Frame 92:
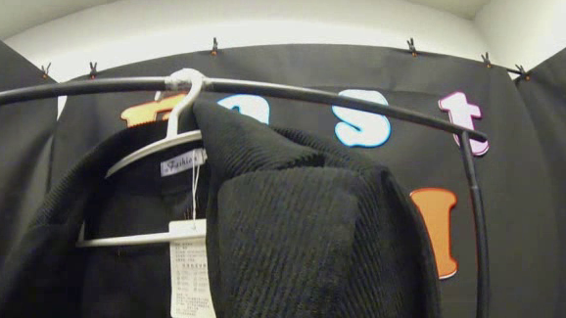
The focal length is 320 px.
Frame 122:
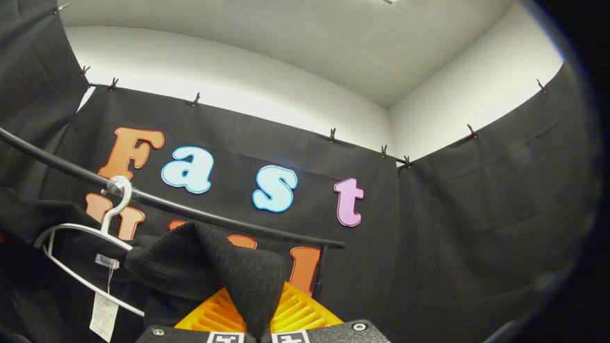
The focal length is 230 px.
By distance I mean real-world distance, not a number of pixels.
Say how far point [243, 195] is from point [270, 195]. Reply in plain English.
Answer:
The real-world distance between point [243, 195] and point [270, 195] is approximately 4.8 inches.
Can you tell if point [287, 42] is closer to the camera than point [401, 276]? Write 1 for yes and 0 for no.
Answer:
0
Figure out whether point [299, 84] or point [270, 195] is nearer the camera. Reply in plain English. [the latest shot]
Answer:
Of point [299, 84] and point [270, 195], the one nearer the lens is point [270, 195].
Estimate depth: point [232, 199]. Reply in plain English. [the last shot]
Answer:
The distance from the camera to point [232, 199] is 36.2 inches.
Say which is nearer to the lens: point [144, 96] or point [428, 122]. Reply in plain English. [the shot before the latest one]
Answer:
Comparing point [144, 96] with point [428, 122], the nearer to the camera is point [428, 122].
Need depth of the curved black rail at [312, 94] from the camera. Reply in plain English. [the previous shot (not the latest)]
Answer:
Measured from the camera, the curved black rail at [312, 94] is 14.3 inches away.
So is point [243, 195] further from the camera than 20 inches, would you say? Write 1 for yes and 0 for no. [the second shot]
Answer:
1
